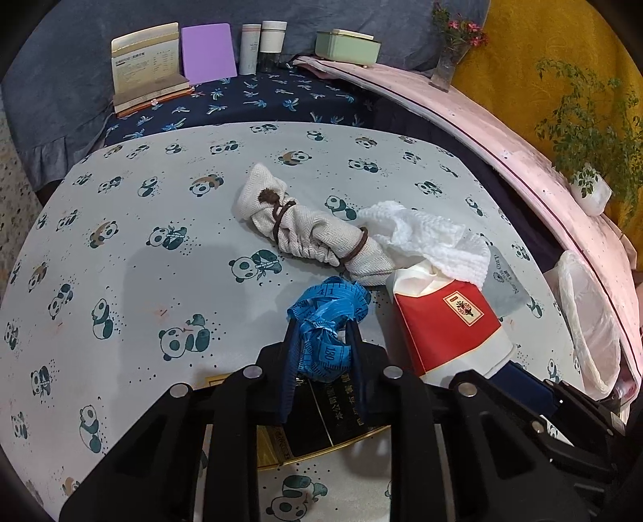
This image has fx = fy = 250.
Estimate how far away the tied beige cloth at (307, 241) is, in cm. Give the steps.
True span ≈ 3.5 cm
Edge pixels: (297, 257), (326, 212)
Apparent span = √((326 - 297)² + (257 - 212)²) = 54 px
Depth = focal length × true span / apparent span = 250 × 3.5 / 54 = 16.2 cm
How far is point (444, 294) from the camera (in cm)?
14.4
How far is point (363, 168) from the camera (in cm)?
26.2
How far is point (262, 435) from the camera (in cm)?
9.7
